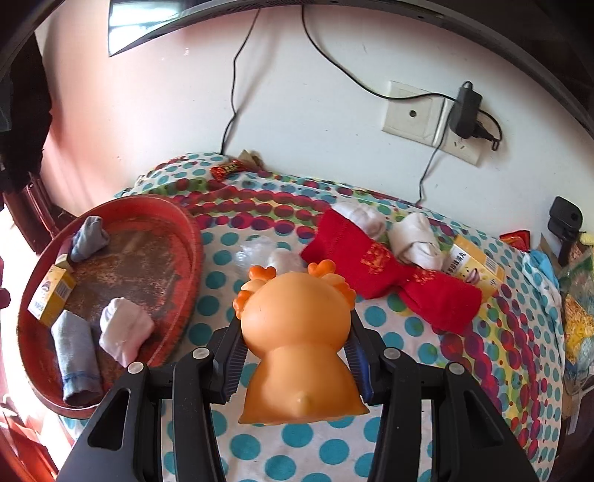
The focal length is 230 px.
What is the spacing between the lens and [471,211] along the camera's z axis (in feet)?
1.051

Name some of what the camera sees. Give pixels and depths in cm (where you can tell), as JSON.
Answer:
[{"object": "socket", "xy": [419, 115], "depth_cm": 25.1}, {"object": "cloth", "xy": [334, 448]}, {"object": "clear plastic bag", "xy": [259, 252]}]

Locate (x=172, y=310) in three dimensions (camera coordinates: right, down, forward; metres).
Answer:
(-0.128, 0.060, 0.208)

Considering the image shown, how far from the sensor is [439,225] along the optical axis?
1.078ft

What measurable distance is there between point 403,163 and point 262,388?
366 millimetres

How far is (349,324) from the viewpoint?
0.315ft

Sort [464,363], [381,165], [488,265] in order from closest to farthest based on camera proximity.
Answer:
[464,363] → [488,265] → [381,165]

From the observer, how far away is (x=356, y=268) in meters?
0.217

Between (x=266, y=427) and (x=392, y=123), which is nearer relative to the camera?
(x=266, y=427)

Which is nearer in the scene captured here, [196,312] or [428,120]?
[196,312]

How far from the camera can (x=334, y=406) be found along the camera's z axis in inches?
2.55

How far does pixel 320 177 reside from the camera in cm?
39.5

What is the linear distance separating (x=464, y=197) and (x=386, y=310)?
0.269 m

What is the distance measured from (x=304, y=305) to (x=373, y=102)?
1.059 feet

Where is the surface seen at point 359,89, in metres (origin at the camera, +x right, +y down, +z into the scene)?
(0.094, -0.239, 0.263)

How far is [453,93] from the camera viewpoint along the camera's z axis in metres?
0.207

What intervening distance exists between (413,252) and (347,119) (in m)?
0.225

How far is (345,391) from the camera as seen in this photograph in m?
0.070
